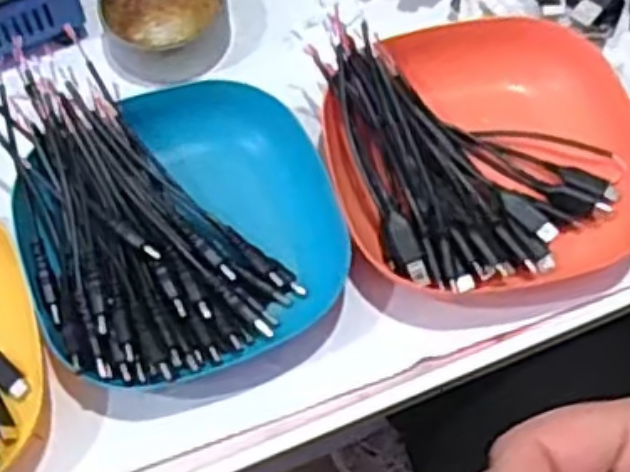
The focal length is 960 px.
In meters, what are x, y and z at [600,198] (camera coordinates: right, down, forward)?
(0.129, -0.017, 0.442)

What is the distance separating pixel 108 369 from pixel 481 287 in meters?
0.166

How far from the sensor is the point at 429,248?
1.367 ft

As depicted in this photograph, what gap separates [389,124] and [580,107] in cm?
9.1

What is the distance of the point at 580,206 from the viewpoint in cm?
43.3

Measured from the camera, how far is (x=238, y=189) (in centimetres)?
44.6

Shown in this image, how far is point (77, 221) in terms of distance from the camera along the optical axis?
1.370 ft

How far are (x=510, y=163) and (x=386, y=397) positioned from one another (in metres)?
0.124

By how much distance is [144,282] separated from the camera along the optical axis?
0.409 meters

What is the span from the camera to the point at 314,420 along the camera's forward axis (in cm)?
41.3

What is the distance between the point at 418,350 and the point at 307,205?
3.22 inches

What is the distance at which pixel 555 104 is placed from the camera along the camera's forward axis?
17.99 inches

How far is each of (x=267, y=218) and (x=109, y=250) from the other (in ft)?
0.243

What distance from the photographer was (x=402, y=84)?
451 mm

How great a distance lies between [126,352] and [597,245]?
21.4 centimetres

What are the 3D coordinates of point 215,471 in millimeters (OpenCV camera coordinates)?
(-44, 102, 410)

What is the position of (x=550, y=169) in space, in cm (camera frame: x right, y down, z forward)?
(10.9, -3.0, 45.1)

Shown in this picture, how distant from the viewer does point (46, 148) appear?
0.431 m
